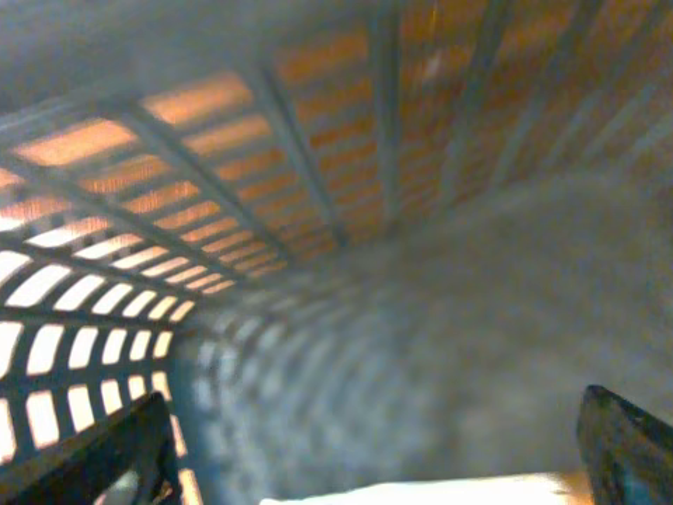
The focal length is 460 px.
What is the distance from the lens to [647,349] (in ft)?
0.954

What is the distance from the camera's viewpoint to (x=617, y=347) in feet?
0.968

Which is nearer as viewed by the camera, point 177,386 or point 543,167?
point 543,167

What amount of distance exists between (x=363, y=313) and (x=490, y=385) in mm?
100

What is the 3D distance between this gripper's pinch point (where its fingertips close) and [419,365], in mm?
227

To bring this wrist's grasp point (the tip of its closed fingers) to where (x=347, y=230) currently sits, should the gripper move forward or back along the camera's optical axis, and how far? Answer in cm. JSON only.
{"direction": "forward", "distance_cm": 19.7}

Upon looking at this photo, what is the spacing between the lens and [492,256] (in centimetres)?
31.7

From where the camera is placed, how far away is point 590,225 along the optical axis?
311mm

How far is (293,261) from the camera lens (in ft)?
1.018

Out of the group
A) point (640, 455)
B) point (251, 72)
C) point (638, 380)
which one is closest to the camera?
point (640, 455)

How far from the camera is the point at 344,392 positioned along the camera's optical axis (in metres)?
0.316

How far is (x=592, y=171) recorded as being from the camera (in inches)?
12.38

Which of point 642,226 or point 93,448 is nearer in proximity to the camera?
point 93,448

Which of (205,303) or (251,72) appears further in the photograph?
(205,303)

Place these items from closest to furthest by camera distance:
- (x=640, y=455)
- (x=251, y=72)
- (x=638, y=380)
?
(x=640, y=455) → (x=251, y=72) → (x=638, y=380)

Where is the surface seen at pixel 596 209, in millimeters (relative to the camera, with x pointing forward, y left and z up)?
(312, -188, 31)

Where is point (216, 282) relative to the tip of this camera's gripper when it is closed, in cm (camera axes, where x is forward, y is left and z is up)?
(20.3, 8.3, 1.5)

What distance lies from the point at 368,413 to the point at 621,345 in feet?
0.594

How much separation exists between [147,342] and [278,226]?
0.126 metres

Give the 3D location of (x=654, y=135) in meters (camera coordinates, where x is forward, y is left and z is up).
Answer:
(0.278, -0.208, 0.077)

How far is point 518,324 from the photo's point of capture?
30.8 cm

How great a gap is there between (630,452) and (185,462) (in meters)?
0.320

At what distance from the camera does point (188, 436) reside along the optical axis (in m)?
0.327

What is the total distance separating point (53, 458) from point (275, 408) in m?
0.261

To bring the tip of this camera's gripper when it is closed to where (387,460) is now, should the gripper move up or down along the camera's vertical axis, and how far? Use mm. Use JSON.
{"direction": "down", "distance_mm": 108}

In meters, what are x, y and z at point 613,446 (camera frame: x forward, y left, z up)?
(0.073, -0.047, -0.033)

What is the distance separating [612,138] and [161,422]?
1.022 feet
